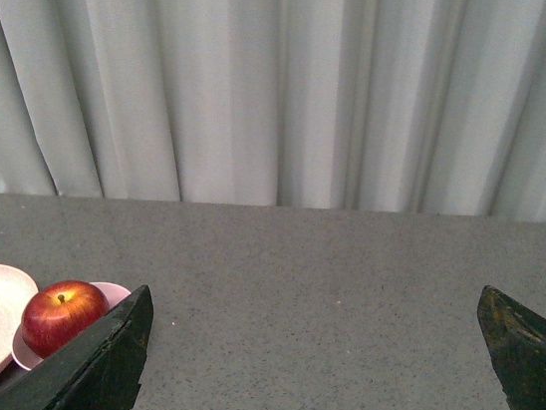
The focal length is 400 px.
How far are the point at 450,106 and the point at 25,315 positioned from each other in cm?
65.5

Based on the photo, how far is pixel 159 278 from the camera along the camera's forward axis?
0.544m

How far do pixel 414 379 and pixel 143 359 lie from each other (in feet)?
1.277

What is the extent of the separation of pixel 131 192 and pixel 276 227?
0.910 feet

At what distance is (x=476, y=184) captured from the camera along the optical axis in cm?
67.9

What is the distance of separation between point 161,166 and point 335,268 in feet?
1.131

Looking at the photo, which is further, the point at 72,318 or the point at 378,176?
the point at 378,176

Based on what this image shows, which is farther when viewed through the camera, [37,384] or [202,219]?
[202,219]

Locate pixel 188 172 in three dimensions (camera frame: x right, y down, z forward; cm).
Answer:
(-15.0, -5.9, 70.9)

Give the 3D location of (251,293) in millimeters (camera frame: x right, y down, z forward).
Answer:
(-28, 116, 520)

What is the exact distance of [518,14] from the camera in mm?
536

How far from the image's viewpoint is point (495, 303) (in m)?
0.093

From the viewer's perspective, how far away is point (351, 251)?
600mm

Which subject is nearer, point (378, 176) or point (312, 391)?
point (312, 391)

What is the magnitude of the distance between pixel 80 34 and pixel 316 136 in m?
0.392

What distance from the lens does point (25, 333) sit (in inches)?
15.15

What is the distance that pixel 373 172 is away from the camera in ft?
2.333

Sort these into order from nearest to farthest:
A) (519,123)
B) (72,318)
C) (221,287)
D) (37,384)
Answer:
(37,384) → (72,318) → (221,287) → (519,123)

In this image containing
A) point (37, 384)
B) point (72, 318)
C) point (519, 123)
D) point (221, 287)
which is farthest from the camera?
point (519, 123)

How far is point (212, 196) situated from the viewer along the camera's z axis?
727mm

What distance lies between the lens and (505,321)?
3.47 inches

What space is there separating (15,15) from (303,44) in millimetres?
407

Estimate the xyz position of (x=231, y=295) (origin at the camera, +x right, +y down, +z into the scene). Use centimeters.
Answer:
(-5.4, 11.8, 51.7)
